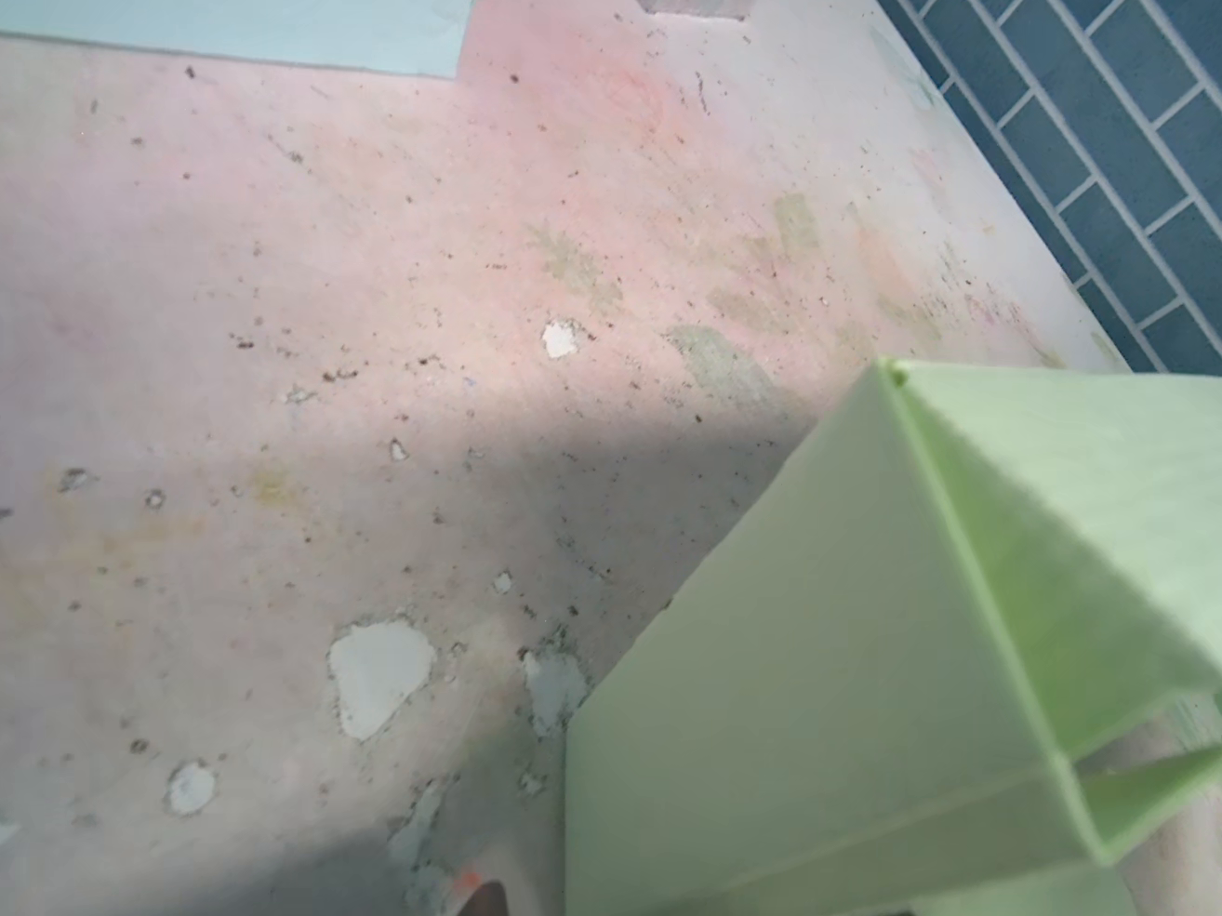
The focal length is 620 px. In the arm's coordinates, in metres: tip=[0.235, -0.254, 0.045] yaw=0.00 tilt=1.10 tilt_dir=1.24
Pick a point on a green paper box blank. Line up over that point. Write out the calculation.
Green paper box blank: pixel (1025, 552)
Spot straight below the gripper: (669, 908)
Offset right in the picture: about -0.002 m
Offset up in the picture: about 0.025 m
Picture right, in the arm's axes = (cos(yaw), sin(yaw)) = (cos(0.00), sin(0.00)) = (1.000, 0.000)
Picture up, in the arm's axes = (-sin(yaw), cos(yaw)) = (0.000, 1.000)
Move = offset right * picture right + offset up * picture up = -0.002 * (1.000, 0.000) + 0.025 * (0.000, 1.000) = (-0.002, 0.025) m
New position = tip + move = (0.235, -0.254) + (-0.002, 0.025) = (0.233, -0.229) m
Length of the move = sqrt((-0.002)^2 + 0.025^2) = 0.025 m
Lined up before moving (within 0.02 m)? 0.025 >= 0.02, so no
